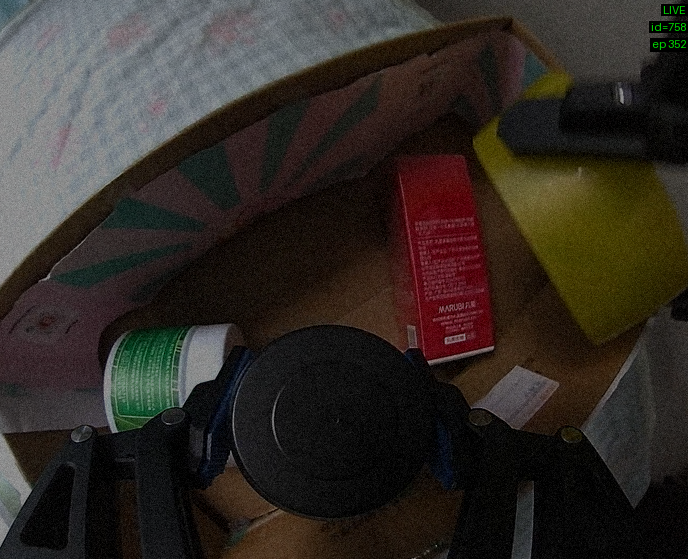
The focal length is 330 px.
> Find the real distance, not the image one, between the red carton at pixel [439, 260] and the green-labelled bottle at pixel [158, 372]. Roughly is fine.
136 millimeters
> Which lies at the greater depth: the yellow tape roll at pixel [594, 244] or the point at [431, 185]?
the point at [431, 185]
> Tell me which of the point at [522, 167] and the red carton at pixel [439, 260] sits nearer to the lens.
the point at [522, 167]
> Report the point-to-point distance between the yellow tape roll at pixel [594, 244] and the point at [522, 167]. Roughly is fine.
29 millimeters
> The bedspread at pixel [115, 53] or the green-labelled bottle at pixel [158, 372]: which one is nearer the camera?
the green-labelled bottle
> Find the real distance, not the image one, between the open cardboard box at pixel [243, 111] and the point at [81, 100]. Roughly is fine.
223 millimeters
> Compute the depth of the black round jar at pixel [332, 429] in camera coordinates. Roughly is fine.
73 millimeters
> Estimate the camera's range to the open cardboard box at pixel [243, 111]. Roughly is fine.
95 millimeters
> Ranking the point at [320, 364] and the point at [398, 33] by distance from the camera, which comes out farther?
the point at [398, 33]
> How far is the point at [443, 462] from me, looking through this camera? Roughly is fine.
73 millimeters
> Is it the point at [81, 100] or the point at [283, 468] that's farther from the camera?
the point at [81, 100]
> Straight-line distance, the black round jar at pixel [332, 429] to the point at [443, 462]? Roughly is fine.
31 millimeters
